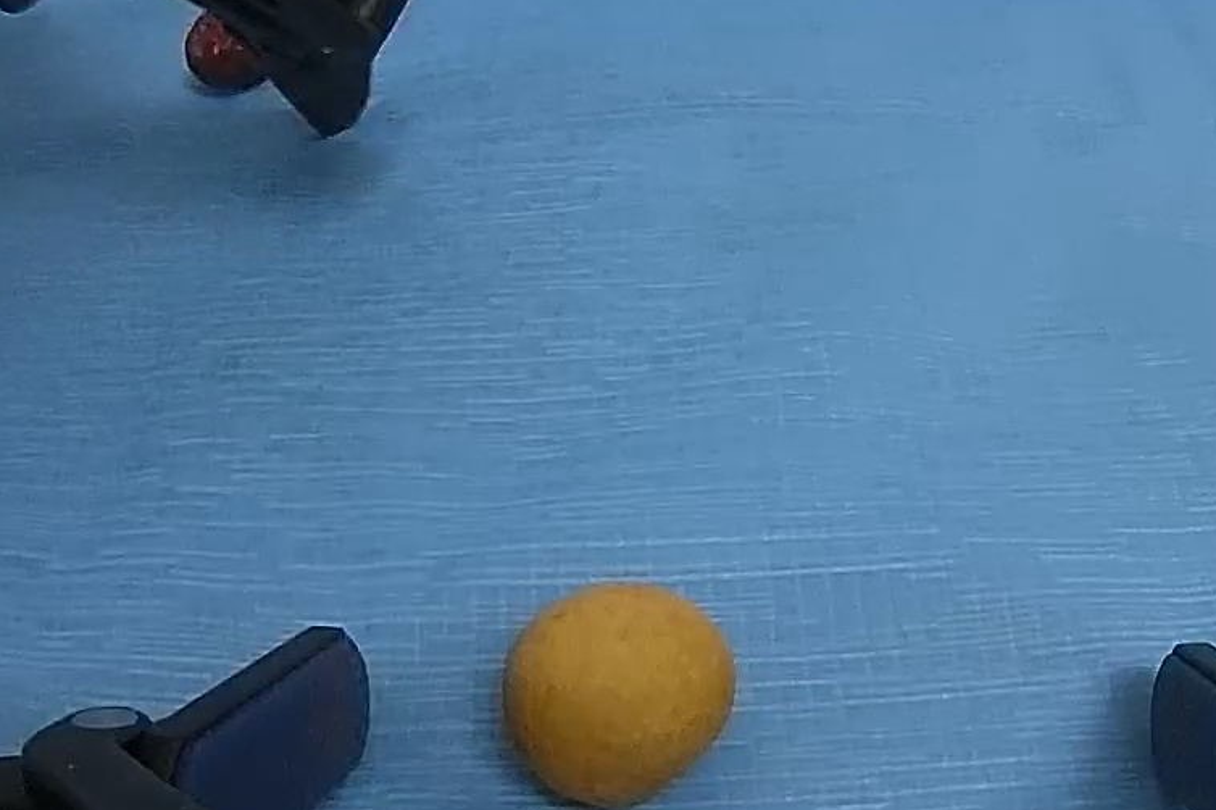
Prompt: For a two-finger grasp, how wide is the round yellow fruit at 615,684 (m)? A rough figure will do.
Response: Around 0.03 m.

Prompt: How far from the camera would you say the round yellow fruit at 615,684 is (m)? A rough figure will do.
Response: Around 0.13 m.

